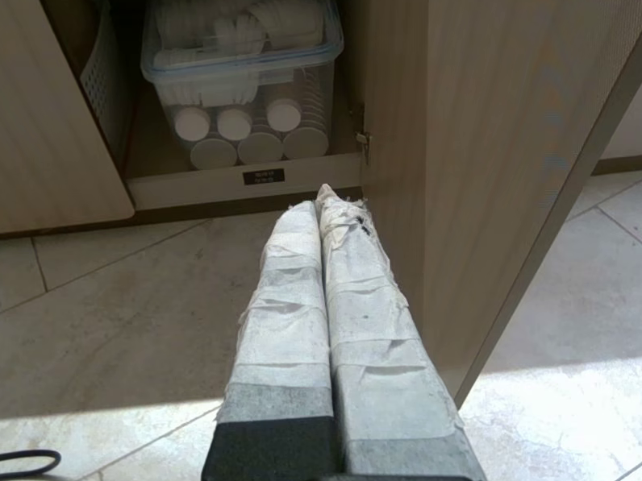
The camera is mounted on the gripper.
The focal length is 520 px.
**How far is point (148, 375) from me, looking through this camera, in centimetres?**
76 cm

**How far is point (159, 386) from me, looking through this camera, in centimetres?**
75 cm

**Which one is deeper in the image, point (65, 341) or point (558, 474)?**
Point (65, 341)

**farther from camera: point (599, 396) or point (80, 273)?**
Point (80, 273)

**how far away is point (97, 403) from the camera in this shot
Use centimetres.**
74 cm

